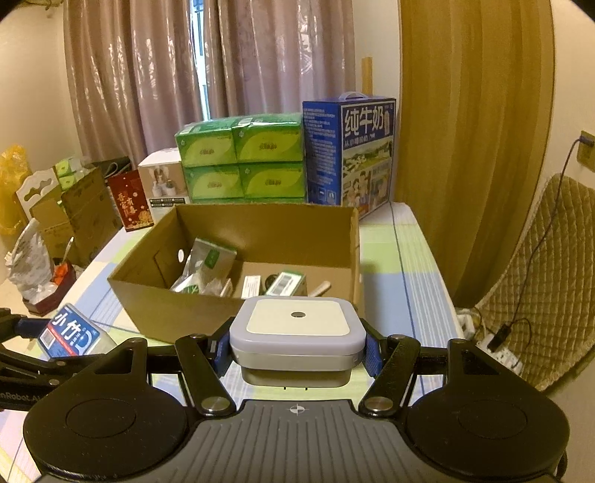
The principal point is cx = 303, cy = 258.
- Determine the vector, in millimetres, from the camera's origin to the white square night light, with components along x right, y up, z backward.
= (0, -28, -104)
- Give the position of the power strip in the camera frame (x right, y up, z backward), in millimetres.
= (541, -255, -559)
